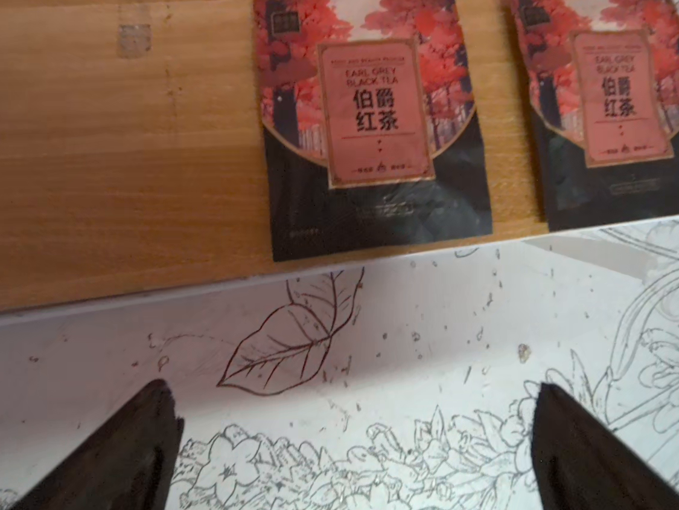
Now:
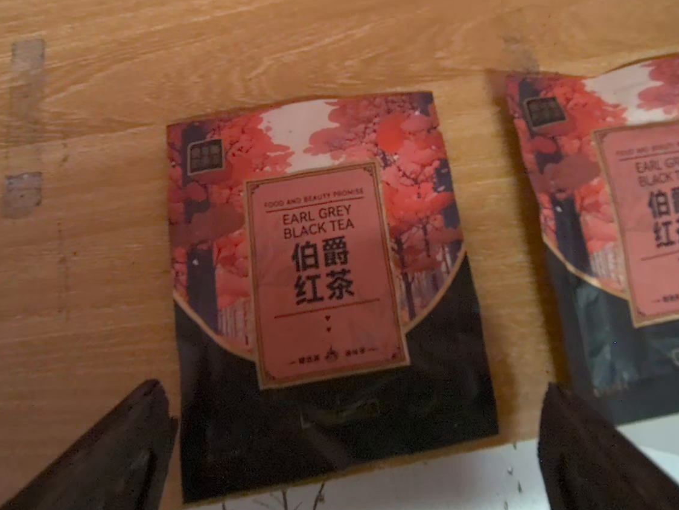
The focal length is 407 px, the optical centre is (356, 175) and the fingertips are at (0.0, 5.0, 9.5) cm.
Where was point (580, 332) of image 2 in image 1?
[550, 168]
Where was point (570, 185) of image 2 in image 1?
[551, 68]
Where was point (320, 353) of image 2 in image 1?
[373, 165]
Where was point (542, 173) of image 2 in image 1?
[532, 59]
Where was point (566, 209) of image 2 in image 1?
[547, 84]
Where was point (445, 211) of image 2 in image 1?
[462, 80]
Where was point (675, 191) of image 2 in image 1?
[620, 79]
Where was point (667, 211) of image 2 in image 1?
[614, 92]
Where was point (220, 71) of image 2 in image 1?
out of view
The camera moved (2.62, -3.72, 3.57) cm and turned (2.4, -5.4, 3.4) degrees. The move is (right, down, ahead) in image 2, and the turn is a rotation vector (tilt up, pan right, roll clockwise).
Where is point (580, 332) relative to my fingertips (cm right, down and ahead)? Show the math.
Same point in image 1: (550, 168)
Lens distortion: small
Without the rotation = (550, 168) rotated by (-2.4, 5.4, -3.4) degrees = (599, 172)
Parallax in y = 172 - 332 = -160 px
Pixels from centre = 172 - 175 = -3 px
Depth = (focal length · move down - pixels from centre · move ahead) / parallax = (407 · (-3.72) - (-3) · 3.57) / (-160) = (-1514.04 - (-10.71)) / (-160) = -1503.33 / (-160) = 9.4 cm
Right of the camera ≈ 5.2 cm
Down from the camera ≈ 3.4 cm
From the fingertips = (right, down, depth) - fingertips = (5.2, 3.4, 9.4) - (0.0, 5.0, 9.5) = (5.2, -1.6, -0.1) cm
Would closing now pinch that exact spot? no
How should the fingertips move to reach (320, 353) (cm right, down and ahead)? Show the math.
Same point in image 1: (373, 165)
Lens distortion: small
Without the rotation = (373, 165) rotated by (-2.4, 5.4, -3.4) degrees = (412, 180)
Parallax in y = 180 - 353 = -173 px
Pixels from centre = 180 - 175 = 5 px
Depth = (focal length · move down - pixels from centre · move ahead) / parallax = (407 · (-3.72) - 5 · 3.57) / (-173) = (-1514.04 - 17.85) / (-173) = -1531.89 / (-173) = 8.9 cm
Right of the camera ≈ -0.8 cm
Down from the camera ≈ 3.6 cm
From the fingertips = (right, down, depth) - fingertips = (-0.8, 3.6, 8.9) - (0.0, 5.0, 9.5) = (-0.8, -1.4, -0.6) cm
Would closing now pinch that exact spot? maybe
